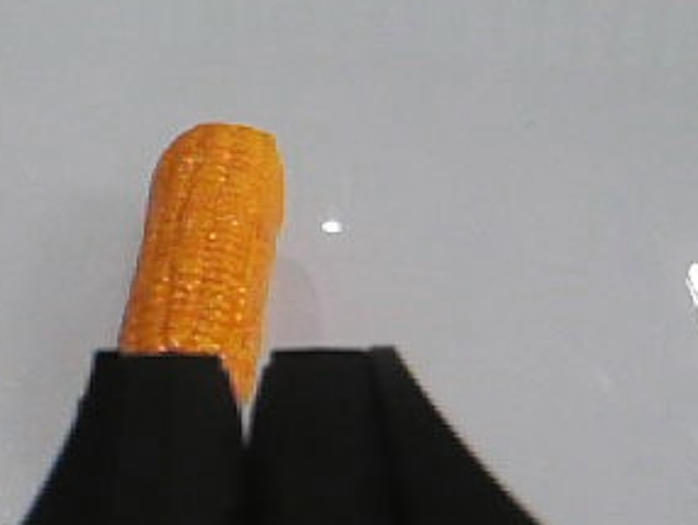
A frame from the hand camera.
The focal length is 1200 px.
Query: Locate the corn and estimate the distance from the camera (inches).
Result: (206,240), 13in
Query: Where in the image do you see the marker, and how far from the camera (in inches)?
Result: The camera can't see the marker from here.
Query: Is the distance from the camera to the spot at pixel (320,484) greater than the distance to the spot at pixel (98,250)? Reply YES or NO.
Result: NO
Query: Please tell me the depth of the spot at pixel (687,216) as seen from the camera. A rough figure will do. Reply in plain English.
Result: Depth: 18in.
